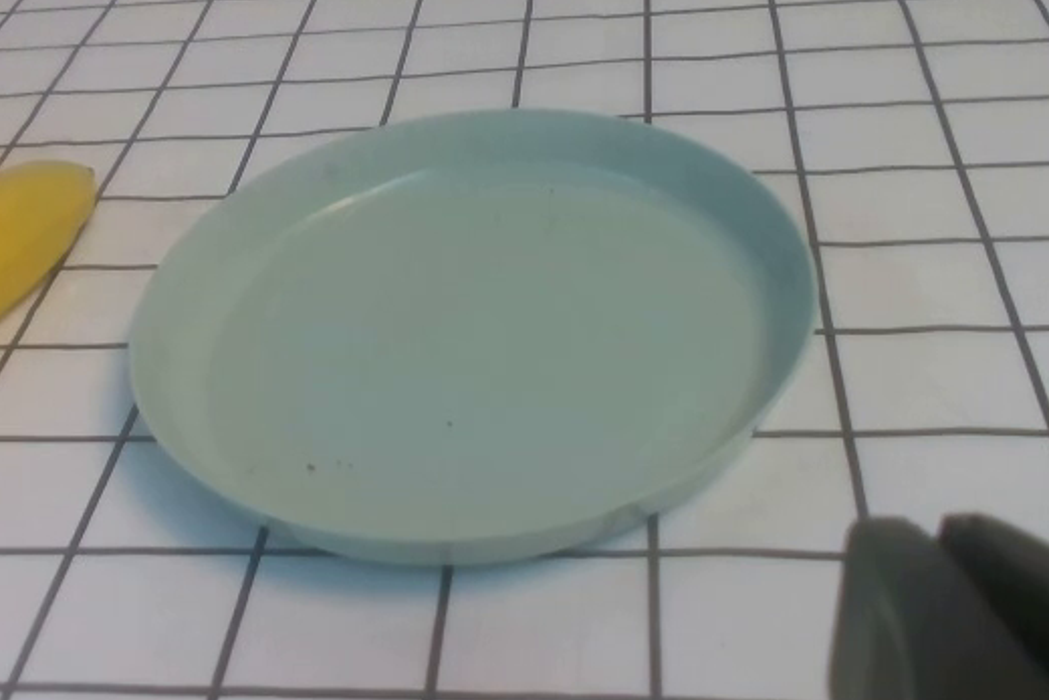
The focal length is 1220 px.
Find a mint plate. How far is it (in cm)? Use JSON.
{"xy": [475, 331], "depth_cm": 35.5}
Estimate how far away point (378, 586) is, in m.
0.293
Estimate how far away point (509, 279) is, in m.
0.372
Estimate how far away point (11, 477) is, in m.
0.337
